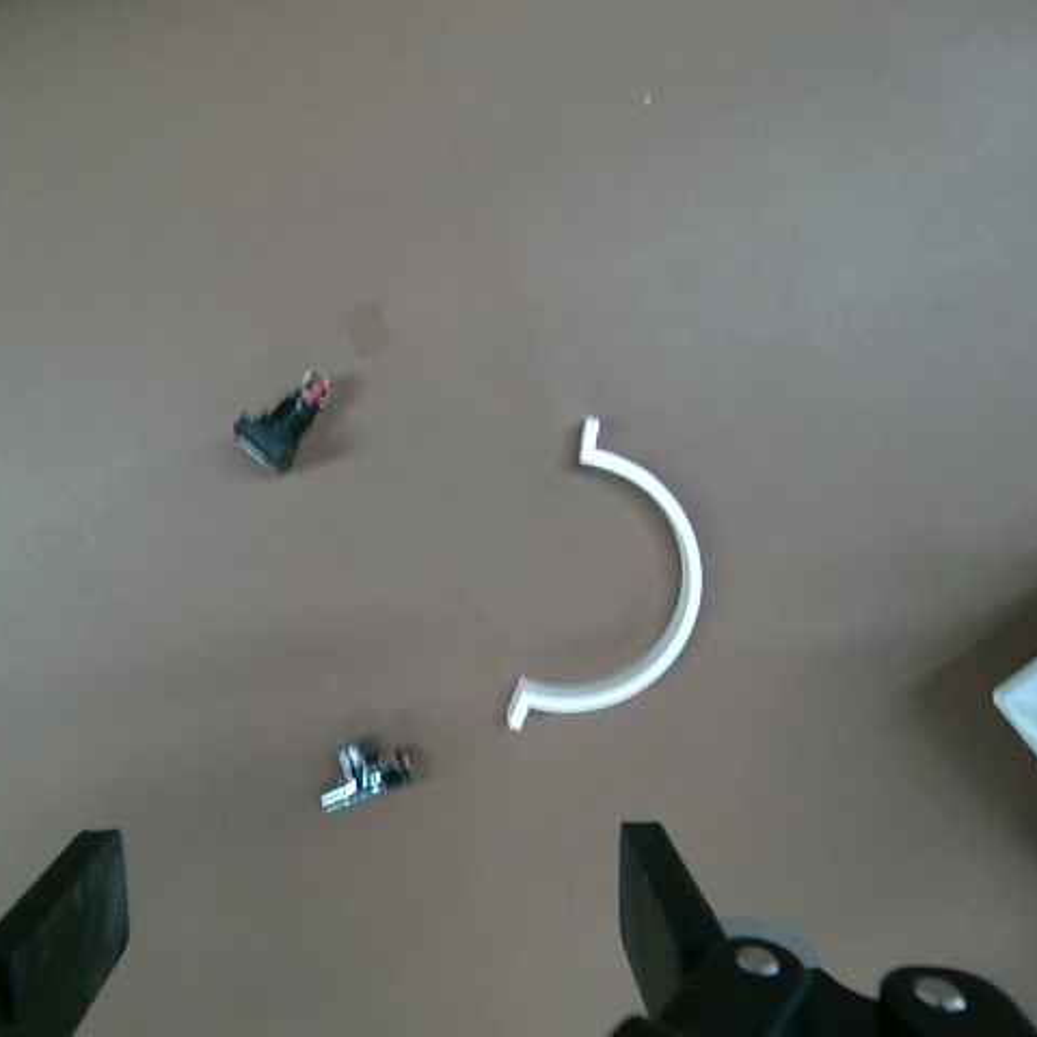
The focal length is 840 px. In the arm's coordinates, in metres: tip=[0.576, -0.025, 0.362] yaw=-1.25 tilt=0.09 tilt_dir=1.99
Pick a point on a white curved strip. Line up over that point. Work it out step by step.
White curved strip: pixel (584, 696)
Where the gripper would land: (469, 568)
Offset right in the image ≈ 0.071 m
Offset up in the image ≈ -0.079 m
Image right, in the arm's axes = (cos(yaw), sin(yaw)) = (cos(-1.25), sin(-1.25)) = (0.315, -0.949)
Image up, in the arm's axes = (-sin(yaw), cos(yaw)) = (0.949, 0.315)
Move = offset right * image right + offset up * image up = 0.071 * (0.315, -0.949) + (-0.079) * (0.949, 0.315) = (-0.053, -0.092) m
Goal = tip + move = (0.576, -0.025) + (-0.053, -0.092) = (0.523, -0.117) m
Length of the move = sqrt((-0.053)^2 + (-0.092)^2) = 0.106 m
Lined up before moving (within 0.02 m)? 0.106 >= 0.02, so no
